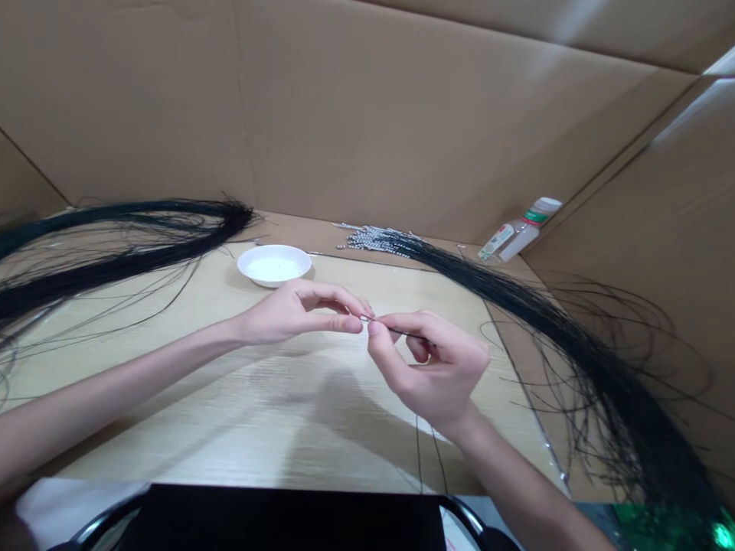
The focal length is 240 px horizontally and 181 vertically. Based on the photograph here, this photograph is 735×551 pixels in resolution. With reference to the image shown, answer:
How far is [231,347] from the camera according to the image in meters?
0.21

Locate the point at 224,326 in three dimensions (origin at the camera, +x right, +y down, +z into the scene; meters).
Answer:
(-0.125, 0.060, 0.203)

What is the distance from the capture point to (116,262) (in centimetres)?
37.2

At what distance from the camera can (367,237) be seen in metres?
0.56

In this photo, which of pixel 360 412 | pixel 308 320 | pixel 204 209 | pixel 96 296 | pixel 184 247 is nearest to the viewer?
pixel 308 320

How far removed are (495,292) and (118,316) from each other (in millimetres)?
640

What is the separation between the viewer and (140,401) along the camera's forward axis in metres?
0.21

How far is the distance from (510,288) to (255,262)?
0.52 m

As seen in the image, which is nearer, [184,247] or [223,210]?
[184,247]

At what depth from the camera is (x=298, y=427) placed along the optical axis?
256 mm

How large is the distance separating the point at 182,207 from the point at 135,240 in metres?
0.15

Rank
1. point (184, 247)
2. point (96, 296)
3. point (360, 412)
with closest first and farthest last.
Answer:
point (360, 412)
point (96, 296)
point (184, 247)

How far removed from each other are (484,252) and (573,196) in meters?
0.23

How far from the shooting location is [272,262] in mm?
392

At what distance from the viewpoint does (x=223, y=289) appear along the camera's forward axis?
383 millimetres

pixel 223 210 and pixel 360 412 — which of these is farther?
pixel 223 210

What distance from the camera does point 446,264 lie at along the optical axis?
0.57 metres

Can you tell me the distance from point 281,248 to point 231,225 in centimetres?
19.3

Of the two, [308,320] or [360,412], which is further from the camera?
[360,412]

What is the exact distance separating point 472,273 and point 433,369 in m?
0.45

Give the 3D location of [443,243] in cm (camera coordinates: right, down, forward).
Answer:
(20.5, -11.5, 66.5)

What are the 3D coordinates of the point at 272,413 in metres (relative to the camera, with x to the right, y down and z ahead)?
(-0.106, 0.204, 0.263)

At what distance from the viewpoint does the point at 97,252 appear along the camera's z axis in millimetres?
378
